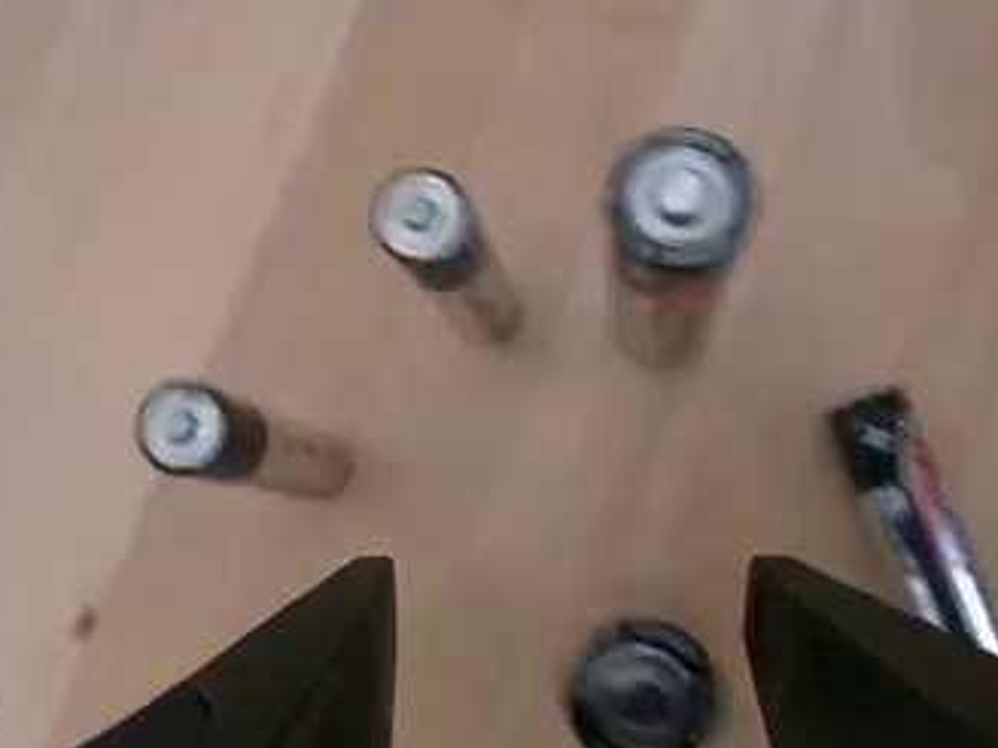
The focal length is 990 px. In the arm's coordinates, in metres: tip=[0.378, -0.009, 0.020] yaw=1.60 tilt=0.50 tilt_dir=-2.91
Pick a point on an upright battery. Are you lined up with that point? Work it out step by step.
Upright battery: pixel (637, 694)
Spot straight below the gripper: (594, 601)
Gap right in the picture ≈ 0.004 m
Gap up in the picture ≈ -0.007 m
Picture right, in the arm's axes = (cos(yaw), sin(yaw)) = (cos(1.60), sin(1.60)) = (-0.029, 1.000)
Picture up, in the arm's axes = (-sin(yaw), cos(yaw)) = (-1.000, -0.029)
Move = gap right · picture right + gap up · picture up = 0.004 · (-0.029, 1.000) + (-0.007) · (-1.000, -0.029) = (0.007, 0.004) m
Goal = tip + move = (0.378, -0.009) + (0.007, 0.004) = (0.385, -0.005) m
Length of the move = √(0.007² + 0.004²) = 0.008 m
Lined up (within 0.02 m)? 0.008 < 0.02, so yes
